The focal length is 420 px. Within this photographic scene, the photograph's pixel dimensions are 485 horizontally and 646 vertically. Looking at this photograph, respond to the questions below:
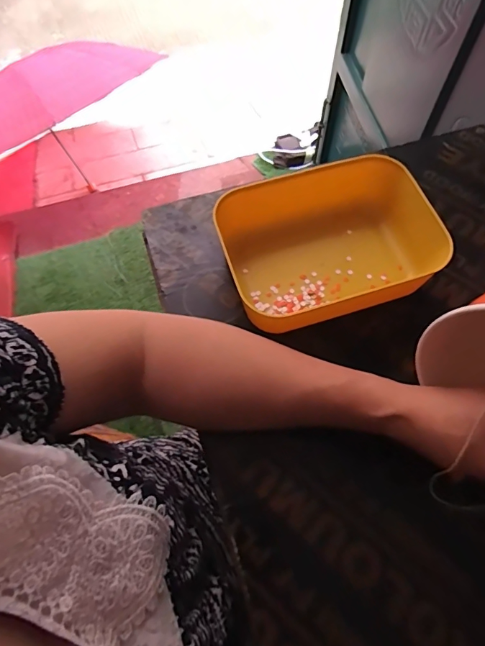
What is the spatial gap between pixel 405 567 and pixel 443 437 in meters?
0.105

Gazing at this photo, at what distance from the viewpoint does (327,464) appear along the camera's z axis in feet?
1.112

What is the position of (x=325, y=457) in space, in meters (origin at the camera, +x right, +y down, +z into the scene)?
(0.068, 0.110, 0.341)

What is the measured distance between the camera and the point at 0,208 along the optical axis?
178.5cm

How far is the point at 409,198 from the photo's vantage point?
1.265 feet

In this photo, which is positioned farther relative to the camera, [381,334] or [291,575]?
[381,334]

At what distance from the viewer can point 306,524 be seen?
0.321 metres

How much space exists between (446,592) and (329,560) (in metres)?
0.083

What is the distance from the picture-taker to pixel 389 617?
11.43 inches

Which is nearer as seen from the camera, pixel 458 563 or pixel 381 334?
pixel 458 563

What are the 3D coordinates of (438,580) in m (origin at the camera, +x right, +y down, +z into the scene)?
(0.141, 0.185, 0.301)

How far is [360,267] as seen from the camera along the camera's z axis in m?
0.416

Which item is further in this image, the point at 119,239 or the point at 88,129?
the point at 88,129

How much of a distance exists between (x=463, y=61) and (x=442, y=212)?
43.0 cm

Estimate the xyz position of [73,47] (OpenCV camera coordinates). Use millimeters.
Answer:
(-563, -918, 1399)

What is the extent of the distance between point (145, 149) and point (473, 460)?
1.943 metres

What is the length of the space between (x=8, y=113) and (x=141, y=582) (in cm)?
145.0

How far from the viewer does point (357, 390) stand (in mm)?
301

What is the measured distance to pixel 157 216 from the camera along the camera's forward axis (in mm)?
448

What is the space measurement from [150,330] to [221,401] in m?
0.077

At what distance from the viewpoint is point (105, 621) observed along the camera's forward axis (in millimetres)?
219

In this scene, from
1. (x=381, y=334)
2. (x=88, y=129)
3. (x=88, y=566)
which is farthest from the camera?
(x=88, y=129)

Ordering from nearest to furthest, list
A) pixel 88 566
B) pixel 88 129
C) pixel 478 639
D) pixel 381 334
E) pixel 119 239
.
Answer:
pixel 88 566, pixel 478 639, pixel 381 334, pixel 119 239, pixel 88 129
